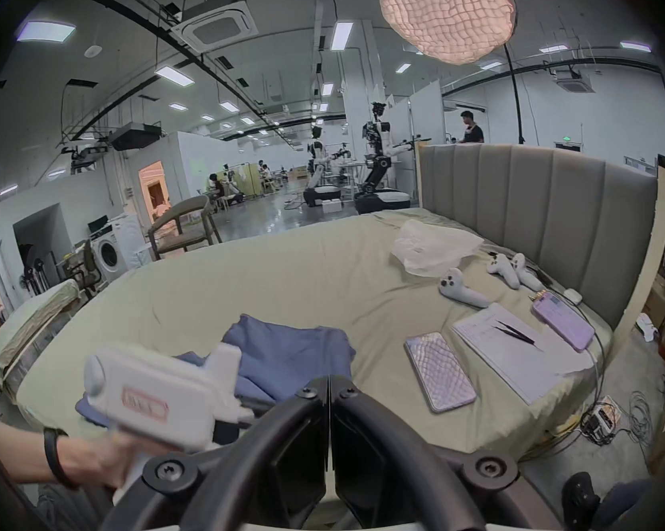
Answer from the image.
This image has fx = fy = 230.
[request] distance between the spot at <249, 154> and the spot at <517, 260>, in meters?
[reply] Approximately 8.38 meters.
[request] distance between the spot at <332, 177> and the spot at <191, 336>, in meters?
[reply] Approximately 5.08 meters.
[request] distance between the spot at <194, 191> and the spot at <378, 170>, in meters?
[reply] Approximately 6.32 meters.
[request] Determine whether the spot at <191, 336> is located at a distance greater than 0.88 meters from the camera. Return a boolean.
[reply] False
[request] Pick the nearer of the spot at <249, 154> and the spot at <378, 170>.
[reply] The spot at <378, 170>.
[request] What is the distance between the camera and the spot at <332, 177>, in meters?
[reply] Approximately 5.03 meters.
